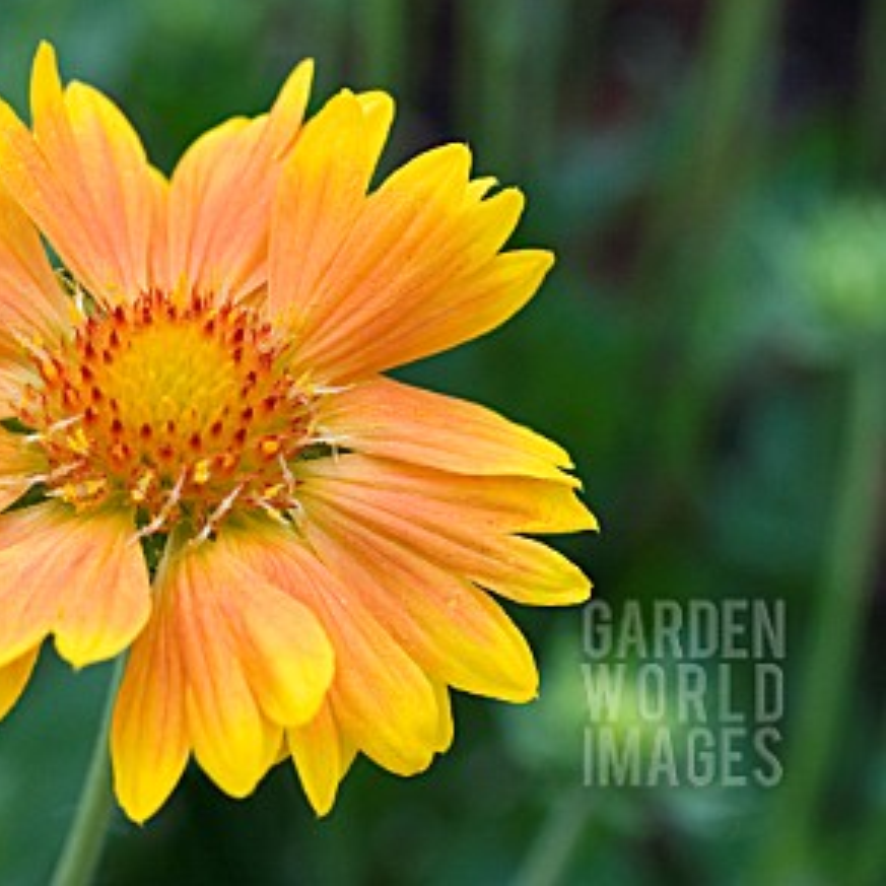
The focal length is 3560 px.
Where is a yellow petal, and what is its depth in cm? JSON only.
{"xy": [409, 269], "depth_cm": 31.9}
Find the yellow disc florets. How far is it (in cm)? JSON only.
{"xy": [172, 412], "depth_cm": 32.4}
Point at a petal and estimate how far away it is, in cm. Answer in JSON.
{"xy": [464, 522], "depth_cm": 31.0}
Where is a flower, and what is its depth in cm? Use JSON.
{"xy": [178, 436], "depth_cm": 32.1}
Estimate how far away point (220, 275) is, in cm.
33.5
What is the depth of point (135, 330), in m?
0.329
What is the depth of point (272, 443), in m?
0.321
